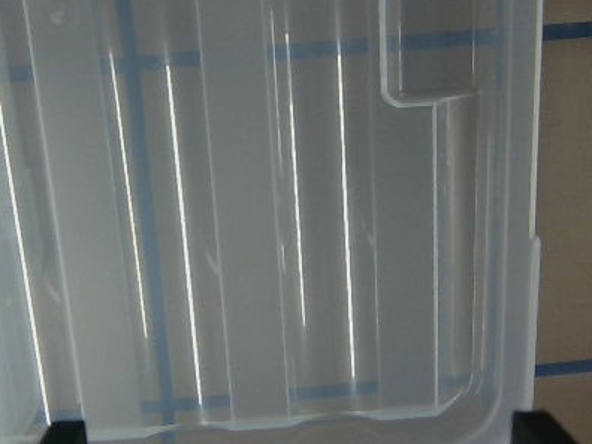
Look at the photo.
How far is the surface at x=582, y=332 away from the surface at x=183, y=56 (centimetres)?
About 35.0 cm apart.
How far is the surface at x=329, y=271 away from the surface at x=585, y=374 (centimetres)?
About 26.1 cm apart.
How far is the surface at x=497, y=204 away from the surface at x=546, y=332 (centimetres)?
About 26.9 cm apart.
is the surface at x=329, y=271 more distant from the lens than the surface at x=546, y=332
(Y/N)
N
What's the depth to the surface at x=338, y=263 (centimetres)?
37.1 cm from the camera.
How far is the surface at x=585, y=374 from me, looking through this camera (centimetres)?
The surface at x=585, y=374 sits about 52.8 cm away.
